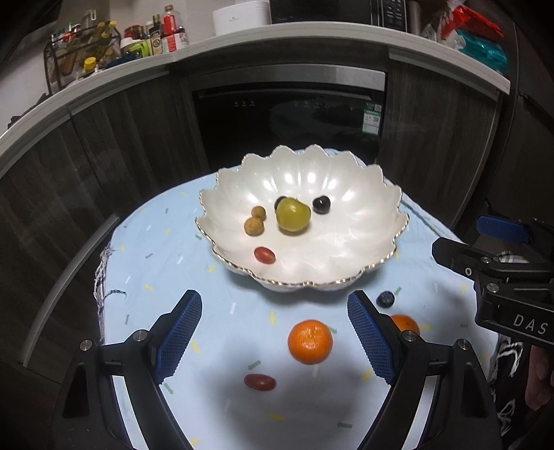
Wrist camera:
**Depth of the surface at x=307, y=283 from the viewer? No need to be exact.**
Around 19 cm.

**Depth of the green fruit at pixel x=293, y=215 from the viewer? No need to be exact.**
Around 28 cm.

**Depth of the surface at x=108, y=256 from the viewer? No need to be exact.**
Around 30 cm.

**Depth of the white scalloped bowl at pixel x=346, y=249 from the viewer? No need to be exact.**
Around 28 cm.

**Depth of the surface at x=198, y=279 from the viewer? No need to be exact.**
Around 27 cm.

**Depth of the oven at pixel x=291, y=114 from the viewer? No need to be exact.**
Around 52 cm.

